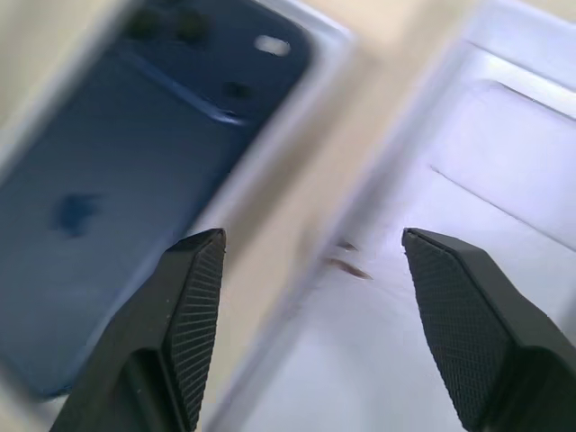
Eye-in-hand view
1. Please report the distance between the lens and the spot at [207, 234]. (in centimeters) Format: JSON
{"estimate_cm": 9.4}
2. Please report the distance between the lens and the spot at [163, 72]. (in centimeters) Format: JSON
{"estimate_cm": 14.9}
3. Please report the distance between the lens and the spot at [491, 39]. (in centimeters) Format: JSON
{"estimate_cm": 14.2}
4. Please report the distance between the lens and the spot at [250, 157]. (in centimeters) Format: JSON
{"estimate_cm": 14.0}
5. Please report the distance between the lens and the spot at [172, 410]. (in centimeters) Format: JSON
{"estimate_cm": 6.2}
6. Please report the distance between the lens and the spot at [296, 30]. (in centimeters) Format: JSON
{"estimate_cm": 14.8}
